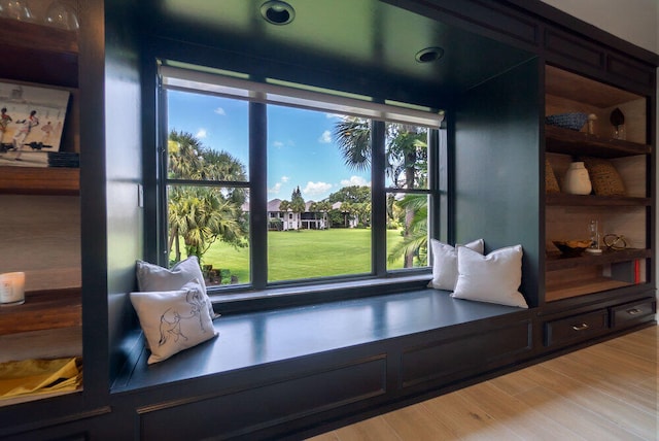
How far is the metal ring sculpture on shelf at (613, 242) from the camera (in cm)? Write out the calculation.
Edges: (603, 241), (627, 241)
Physical size ≈ 24.4 cm
Apparent size = 627 - 603 = 24 px
Focal length ≈ 280 px
Depth = focal length · physical size / apparent size = 280 · 24.4 / 24 = 284.7 cm
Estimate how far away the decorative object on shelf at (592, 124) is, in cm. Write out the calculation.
Edges: (593, 113), (590, 134)
Physical size ≈ 18.4 cm
Apparent size = √((593 - 590)² + (134 - 113)²) = 21 px
Depth = focal length · physical size / apparent size = 280 · 18.4 / 21 = 245.3 cm
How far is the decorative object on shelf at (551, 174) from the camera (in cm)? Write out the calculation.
Edges: (547, 158), (552, 193)
Physical size ≈ 29.1 cm
Apparent size = √((552 - 547)² + (193 - 158)²) = 35 px
Depth = focal length · physical size / apparent size = 280 · 29.1 / 35 = 232.8 cm
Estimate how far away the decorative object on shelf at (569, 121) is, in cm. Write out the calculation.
Edges: (546, 116), (587, 123)
Physical size ≈ 33.5 cm
Apparent size = √((587 - 546)² + (123 - 116)²) = 42 px
Depth = focal length · physical size / apparent size = 280 · 33.5 / 42 = 223.3 cm
